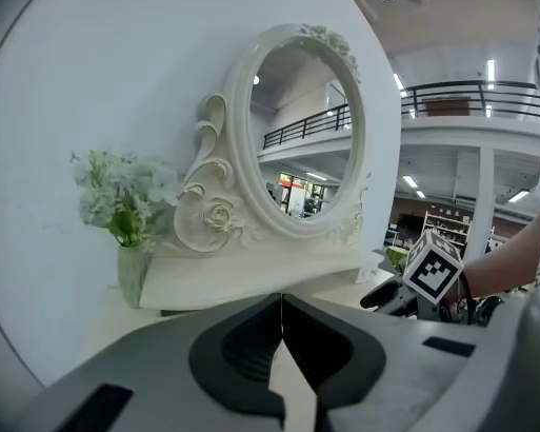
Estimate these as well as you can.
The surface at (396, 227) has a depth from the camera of 5100 millimeters.
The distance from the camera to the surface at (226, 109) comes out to 267 millimeters.
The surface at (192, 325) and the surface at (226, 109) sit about 329 millimeters from each other.
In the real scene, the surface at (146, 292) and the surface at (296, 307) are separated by 221 millimeters, point to point.
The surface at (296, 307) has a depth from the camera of 85 millimeters.
